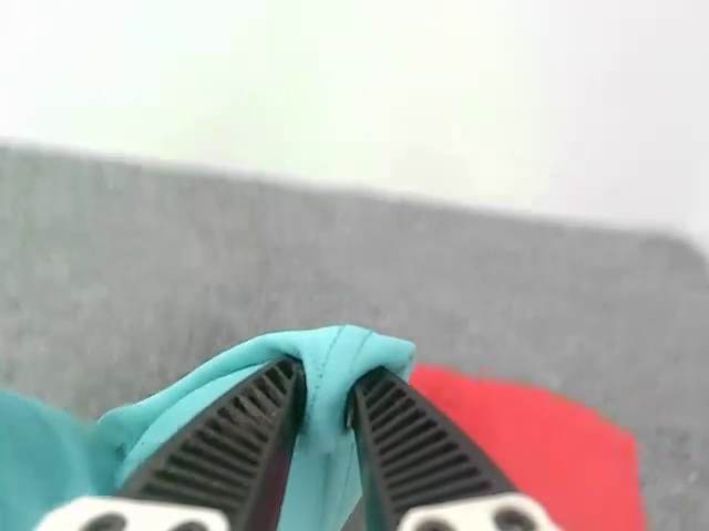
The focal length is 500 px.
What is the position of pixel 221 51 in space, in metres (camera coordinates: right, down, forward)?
(-0.122, -0.182, 0.425)

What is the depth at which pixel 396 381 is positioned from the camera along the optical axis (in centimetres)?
11.5

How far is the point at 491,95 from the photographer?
46.1cm

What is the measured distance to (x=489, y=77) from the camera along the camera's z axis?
0.450m

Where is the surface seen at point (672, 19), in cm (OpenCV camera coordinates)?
(26.1, -21.0, 42.2)

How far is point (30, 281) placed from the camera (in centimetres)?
36.4

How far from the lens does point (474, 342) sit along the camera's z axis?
40.0 centimetres

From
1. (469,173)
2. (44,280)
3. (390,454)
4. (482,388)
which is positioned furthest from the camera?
(469,173)

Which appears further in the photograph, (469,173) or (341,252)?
(469,173)

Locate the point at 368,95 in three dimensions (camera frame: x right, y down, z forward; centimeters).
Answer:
(0.3, -15.6, 45.7)

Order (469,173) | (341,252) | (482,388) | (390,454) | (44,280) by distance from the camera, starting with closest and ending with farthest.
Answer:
(390,454) → (482,388) → (44,280) → (341,252) → (469,173)

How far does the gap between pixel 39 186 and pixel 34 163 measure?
0.110 ft

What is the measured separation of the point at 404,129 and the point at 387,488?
0.434 m

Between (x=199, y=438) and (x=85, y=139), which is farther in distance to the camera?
(x=85, y=139)

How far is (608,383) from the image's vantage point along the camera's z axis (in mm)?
397

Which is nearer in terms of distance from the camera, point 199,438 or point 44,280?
point 199,438

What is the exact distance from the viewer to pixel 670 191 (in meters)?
0.540

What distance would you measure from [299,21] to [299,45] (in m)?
0.020

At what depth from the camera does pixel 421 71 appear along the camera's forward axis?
44.3 cm

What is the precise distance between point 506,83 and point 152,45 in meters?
0.309

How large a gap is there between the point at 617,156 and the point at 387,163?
234 millimetres

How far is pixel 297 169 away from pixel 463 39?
0.196m

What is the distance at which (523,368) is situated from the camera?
392 millimetres
